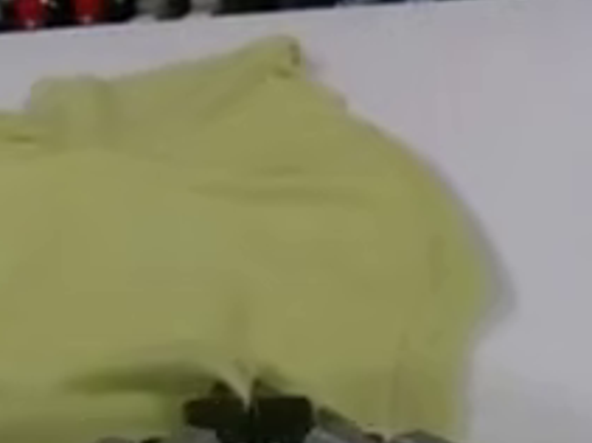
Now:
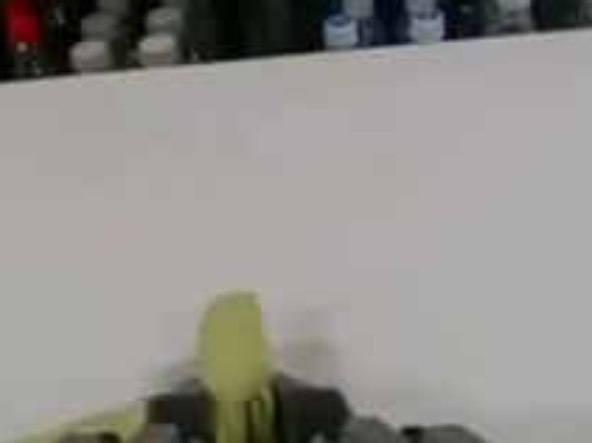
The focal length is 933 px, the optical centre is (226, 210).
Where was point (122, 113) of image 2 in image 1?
[140, 48]
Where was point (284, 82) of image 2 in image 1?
[247, 31]
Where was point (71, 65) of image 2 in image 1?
hidden
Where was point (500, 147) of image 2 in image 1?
[368, 69]
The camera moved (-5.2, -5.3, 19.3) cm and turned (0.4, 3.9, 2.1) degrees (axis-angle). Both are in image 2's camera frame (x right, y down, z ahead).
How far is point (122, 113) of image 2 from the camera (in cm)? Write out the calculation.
In image 1: (140, 48)
Lens distortion: small
Corrected for the turn = (140, 48) rotated by (-0.4, -3.9, -2.1) degrees = (70, 58)
Shift in y = 58 - 113 = -55 px
Pixels from centre = 58 - 210 = -152 px
Depth = (focal length * move down - pixels from centre * move ahead) / shift = (933 * (-5.3) - (-152) * 19.3) / (-55) = (-4944.9 - (-2933.6)) / (-55) = -2011.3 / (-55) = 36.6 cm
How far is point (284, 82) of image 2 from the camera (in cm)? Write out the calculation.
In image 1: (247, 31)
Lens distortion: small
Corrected for the turn = (247, 31) rotated by (-0.4, -3.9, -2.1) degrees = (177, 38)
Shift in x = 177 - 284 = -107 px
Pixels from centre = 177 - 226 = -49 px
Depth = (focal length * move right - pixels from centre * move ahead) / shift = (933 * (-5.2) - (-49) * 19.3) / (-107) = (-4851.6 - (-945.7)) / (-107) = -3905.9 / (-107) = 36.5 cm
